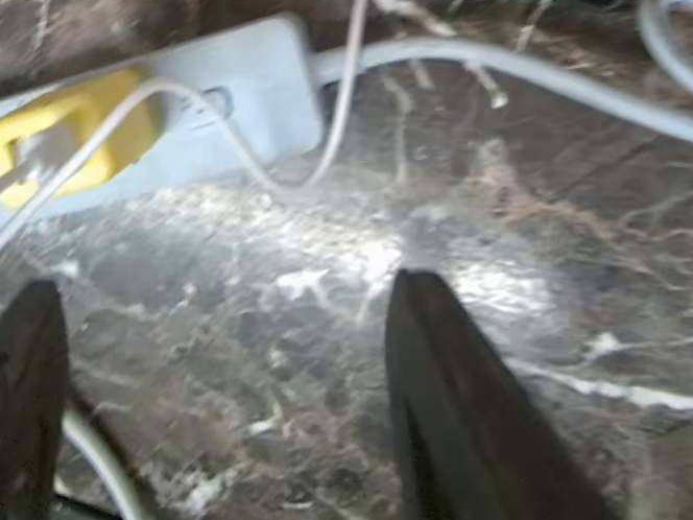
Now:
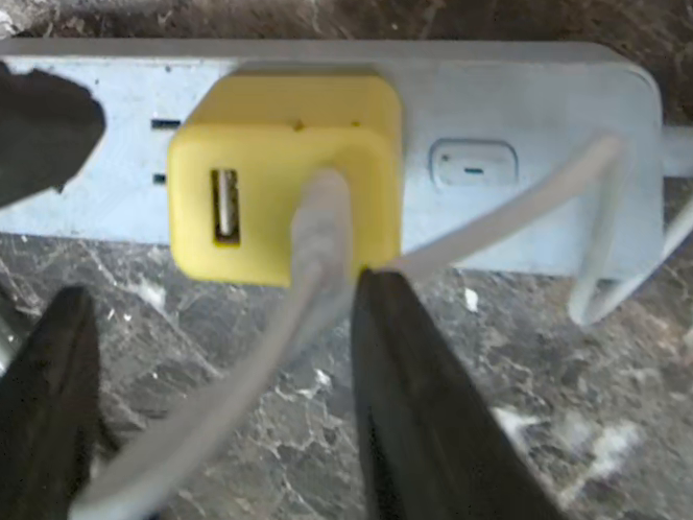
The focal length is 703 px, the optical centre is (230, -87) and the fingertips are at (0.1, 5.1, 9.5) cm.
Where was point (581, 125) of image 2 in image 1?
[257, 64]
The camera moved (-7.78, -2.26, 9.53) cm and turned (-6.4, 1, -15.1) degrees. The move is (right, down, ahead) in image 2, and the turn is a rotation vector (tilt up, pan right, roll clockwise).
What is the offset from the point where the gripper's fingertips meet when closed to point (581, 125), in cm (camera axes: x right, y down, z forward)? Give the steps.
Same point in image 1: (257, 64)
Lens distortion: small
Corrected for the turn = (257, 64) rotated by (6.4, -1, 15.1) degrees = (215, -16)
Parallax in x = 215 − 581 = -366 px
Pixels from centre = 215 − 230 = -15 px
Depth = (focal length × move right − pixels from centre × move ahead) ÷ parallax = (703 × (-7.78) − (-15) × 9.53) ÷ (-366) = (-5469.34 − (-142.95)) ÷ (-366) = -5326.39 ÷ (-366) = 14.6 cm
Right of the camera ≈ 7.3 cm
Down from the camera ≈ 4.1 cm
From the fingertips = (right, down, depth) − fingertips = (7.3, 4.1, 14.6) − (0.1, 5.1, 9.5) = (7.2, -1.0, 5.1) cm
If I closed now, would that point be between the fingertips? no
